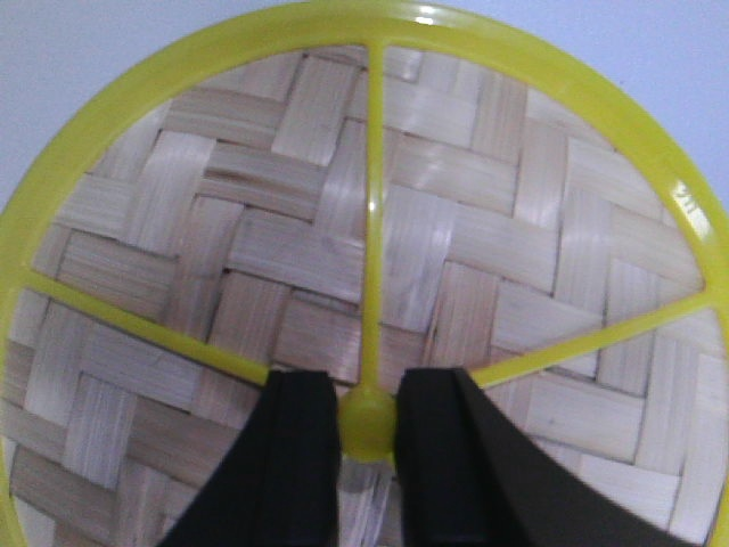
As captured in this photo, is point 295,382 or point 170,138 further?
point 170,138

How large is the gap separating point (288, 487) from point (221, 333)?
2.05 inches

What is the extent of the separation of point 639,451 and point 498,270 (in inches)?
1.99

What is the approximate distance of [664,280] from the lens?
136 millimetres

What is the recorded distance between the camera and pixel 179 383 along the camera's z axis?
123mm

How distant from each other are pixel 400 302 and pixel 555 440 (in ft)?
0.149

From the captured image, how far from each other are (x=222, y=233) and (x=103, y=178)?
0.035 m

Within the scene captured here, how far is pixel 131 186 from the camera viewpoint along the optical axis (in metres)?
0.136

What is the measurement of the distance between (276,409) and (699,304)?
10.5 cm

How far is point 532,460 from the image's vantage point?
0.082 meters

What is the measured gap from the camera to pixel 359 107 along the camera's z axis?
0.136 meters

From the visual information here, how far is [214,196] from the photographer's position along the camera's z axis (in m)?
0.131

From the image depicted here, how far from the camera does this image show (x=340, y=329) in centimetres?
12.4

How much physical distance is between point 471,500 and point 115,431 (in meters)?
0.080

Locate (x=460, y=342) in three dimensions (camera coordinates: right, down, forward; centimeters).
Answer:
(2.3, 1.8, 12.6)

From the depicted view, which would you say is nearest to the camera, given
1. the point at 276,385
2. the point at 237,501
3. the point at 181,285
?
the point at 237,501

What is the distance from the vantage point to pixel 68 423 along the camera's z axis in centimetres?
12.6

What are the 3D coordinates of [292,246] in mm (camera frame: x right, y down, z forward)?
(-16, -3, 127)

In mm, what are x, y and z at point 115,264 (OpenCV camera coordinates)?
(-57, 1, 131)

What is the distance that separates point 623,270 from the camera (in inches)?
5.31

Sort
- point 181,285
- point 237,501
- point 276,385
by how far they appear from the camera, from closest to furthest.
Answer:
point 237,501, point 276,385, point 181,285

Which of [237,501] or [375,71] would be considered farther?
[375,71]
